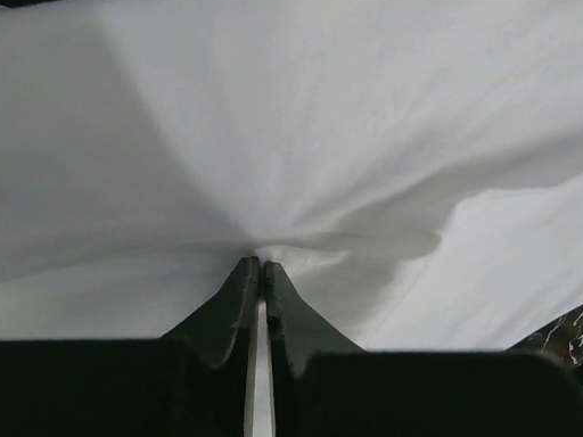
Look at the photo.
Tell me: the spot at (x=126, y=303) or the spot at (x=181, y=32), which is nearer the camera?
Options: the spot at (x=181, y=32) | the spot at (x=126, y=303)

the spot at (x=181, y=32)

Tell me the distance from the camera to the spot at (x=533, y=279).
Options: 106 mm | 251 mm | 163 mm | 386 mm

251 mm

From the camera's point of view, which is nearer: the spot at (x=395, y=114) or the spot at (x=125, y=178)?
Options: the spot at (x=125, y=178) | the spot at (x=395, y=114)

the spot at (x=125, y=178)

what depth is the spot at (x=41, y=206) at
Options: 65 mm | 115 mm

115 mm

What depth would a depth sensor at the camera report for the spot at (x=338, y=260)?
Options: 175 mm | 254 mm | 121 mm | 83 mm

175 mm

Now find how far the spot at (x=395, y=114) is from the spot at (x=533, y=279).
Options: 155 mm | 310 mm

155 mm

